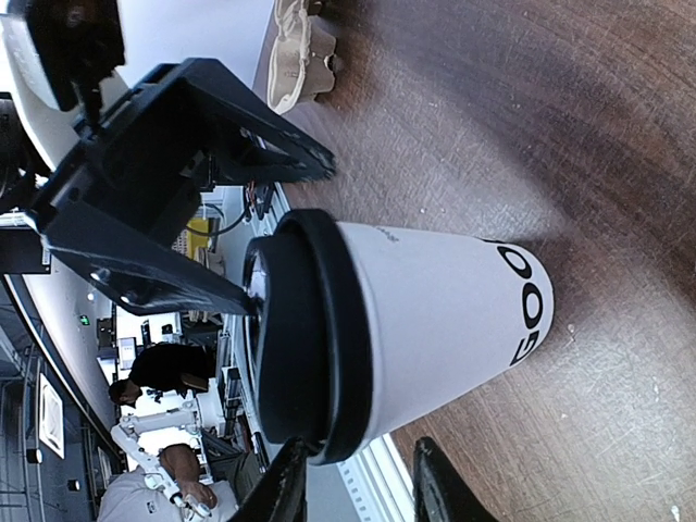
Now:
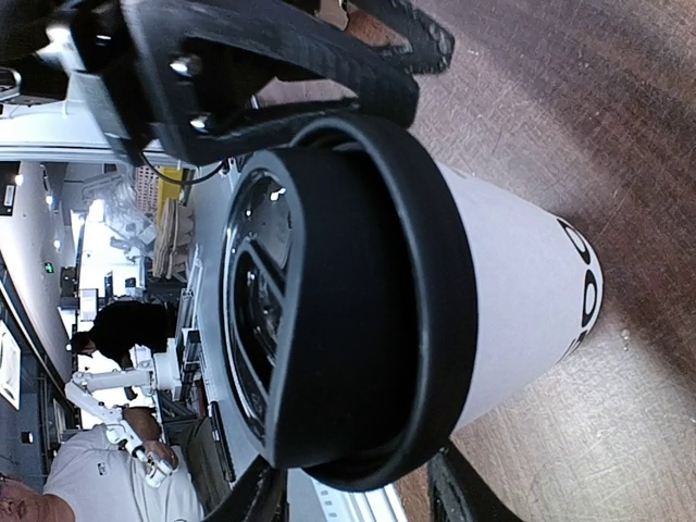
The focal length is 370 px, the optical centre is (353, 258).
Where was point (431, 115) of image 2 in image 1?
[407, 162]
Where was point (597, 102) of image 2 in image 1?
[528, 137]
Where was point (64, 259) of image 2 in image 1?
[99, 311]
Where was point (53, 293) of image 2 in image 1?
[91, 344]
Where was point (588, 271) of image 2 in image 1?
[528, 283]
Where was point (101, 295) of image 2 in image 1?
[139, 343]
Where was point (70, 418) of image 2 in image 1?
[115, 464]
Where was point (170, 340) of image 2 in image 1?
[211, 380]
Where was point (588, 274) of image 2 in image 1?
[528, 286]
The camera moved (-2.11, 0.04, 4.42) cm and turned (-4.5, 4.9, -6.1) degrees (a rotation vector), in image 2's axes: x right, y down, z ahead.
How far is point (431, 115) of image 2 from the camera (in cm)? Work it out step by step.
Match in image 1: (407, 162)
Lens distortion: too large to triangulate
Estimated depth ≈ 19.9 cm
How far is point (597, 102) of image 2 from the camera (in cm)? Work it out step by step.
Match in image 1: (528, 137)
Lens distortion: too large to triangulate
Estimated depth ≈ 11.9 cm
